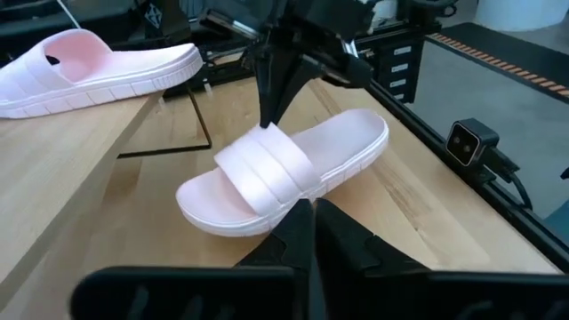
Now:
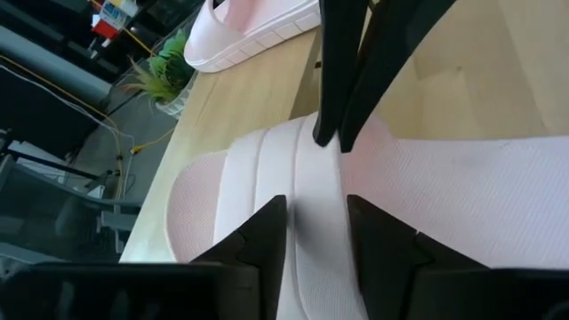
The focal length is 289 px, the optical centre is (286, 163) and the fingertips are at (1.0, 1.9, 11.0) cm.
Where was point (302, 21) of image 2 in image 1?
[138, 85]
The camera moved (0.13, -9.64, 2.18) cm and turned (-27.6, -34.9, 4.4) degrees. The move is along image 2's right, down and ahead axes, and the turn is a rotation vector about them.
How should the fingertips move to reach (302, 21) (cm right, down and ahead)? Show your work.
Match in image 1: (138, 85)
Lens distortion: small
Corrected for the turn = (138, 85) rotated by (27.6, 34.9, -4.4) degrees = (304, -74)
Shift in y = -74 − 21 = -95 px
Pixels from centre = -74 − 163 = -237 px
Depth = (focal length × move down − pixels from centre × move ahead) / shift = (289 × (-9.64) − (-237) × 2.18) / (-95) = (-2785.96 − (-516.66)) / (-95) = -2269.3 / (-95) = 23.9 cm
Right of the camera = (x − centre x) × depth / focal length = (302 − 286) × 23.9 / 289 = 1.3 cm
Down from the camera = (y − centre y) × depth / focal length = (21 − 163) × 23.9 / 289 = -11.7 cm
Offset = (right, down, depth) − fingertips = (1.3, -11.7, 23.9) − (1.0, 1.9, 11.0) = (0.3, -13.6, 12.9) cm
Between the fingers? no
